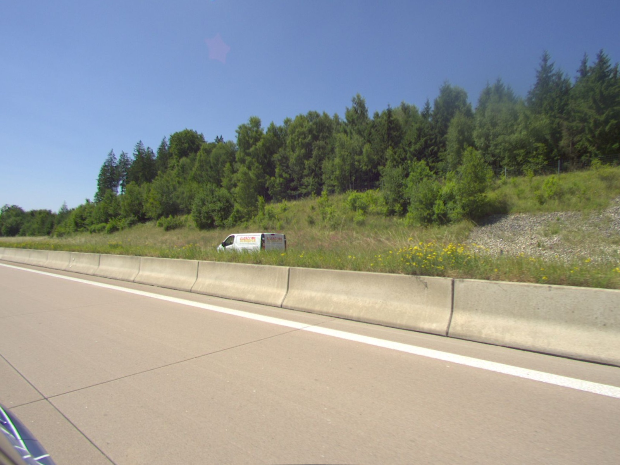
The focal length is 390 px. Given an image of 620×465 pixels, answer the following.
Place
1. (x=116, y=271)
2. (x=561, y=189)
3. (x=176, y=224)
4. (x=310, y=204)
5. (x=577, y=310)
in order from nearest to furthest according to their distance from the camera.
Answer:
1. (x=577, y=310)
2. (x=116, y=271)
3. (x=561, y=189)
4. (x=310, y=204)
5. (x=176, y=224)

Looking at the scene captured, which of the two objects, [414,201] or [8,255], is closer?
[8,255]

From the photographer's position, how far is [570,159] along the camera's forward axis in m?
40.5

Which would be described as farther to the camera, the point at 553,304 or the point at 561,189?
the point at 561,189

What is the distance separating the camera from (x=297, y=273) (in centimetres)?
788

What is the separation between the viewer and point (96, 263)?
50.1 ft

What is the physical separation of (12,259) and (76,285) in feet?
54.7

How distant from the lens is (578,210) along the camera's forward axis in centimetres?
2970

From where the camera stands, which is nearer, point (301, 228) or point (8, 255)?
point (8, 255)

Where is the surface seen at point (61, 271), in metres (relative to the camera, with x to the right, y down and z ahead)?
(-11.09, 1.67, 17.49)

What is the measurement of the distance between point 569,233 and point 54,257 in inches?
1252

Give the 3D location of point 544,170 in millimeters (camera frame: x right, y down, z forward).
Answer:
(25916, -6670, 42251)

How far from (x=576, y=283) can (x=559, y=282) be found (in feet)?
0.64

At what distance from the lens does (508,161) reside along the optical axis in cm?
4219

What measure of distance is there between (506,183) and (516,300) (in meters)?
38.5

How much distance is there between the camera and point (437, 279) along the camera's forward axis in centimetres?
586

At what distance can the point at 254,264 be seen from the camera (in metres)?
9.26

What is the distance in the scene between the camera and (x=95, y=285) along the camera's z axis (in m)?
12.3

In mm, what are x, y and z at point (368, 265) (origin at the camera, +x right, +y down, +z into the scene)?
(1093, 589, 7147)

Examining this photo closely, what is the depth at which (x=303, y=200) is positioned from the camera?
62.9 m

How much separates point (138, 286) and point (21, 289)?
3.37 meters

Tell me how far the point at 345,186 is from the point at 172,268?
158 feet

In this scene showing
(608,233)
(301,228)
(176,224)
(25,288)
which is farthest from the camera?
(176,224)
